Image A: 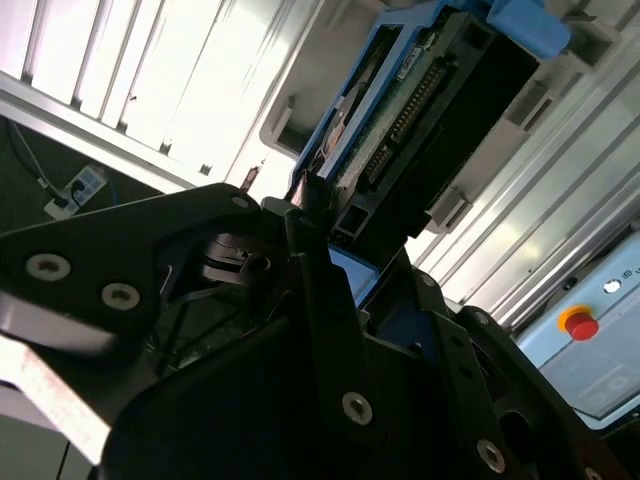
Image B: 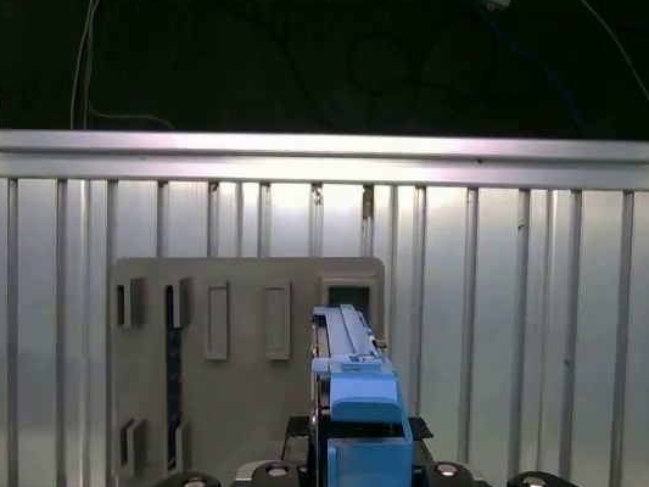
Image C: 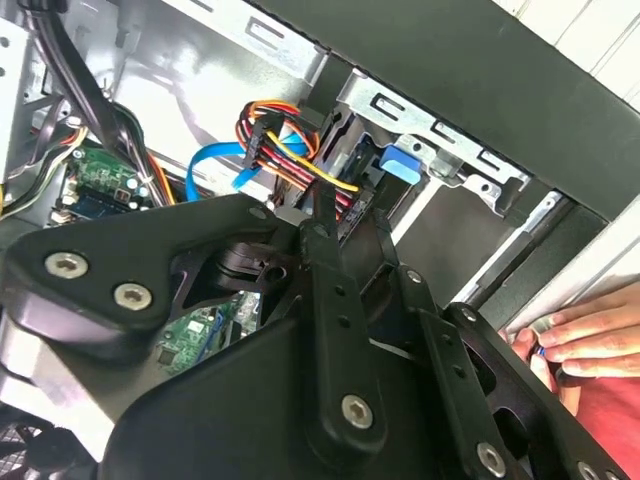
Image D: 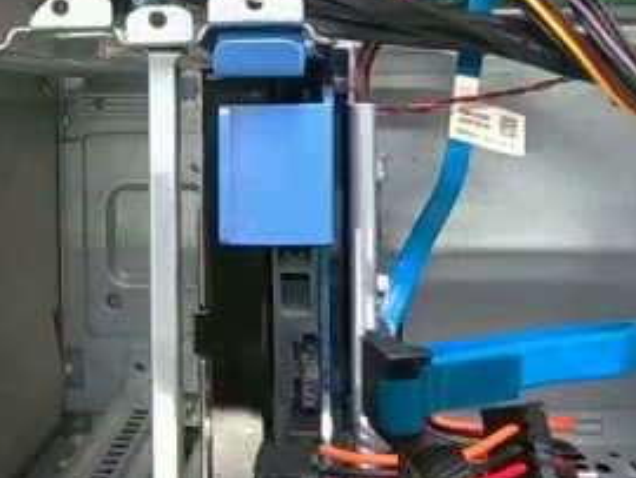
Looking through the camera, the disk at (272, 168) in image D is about 7 inches away.
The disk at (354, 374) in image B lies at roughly 5 inches from the camera.
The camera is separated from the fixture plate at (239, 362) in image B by 14 inches.
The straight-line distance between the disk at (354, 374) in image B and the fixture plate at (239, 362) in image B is 10 inches.
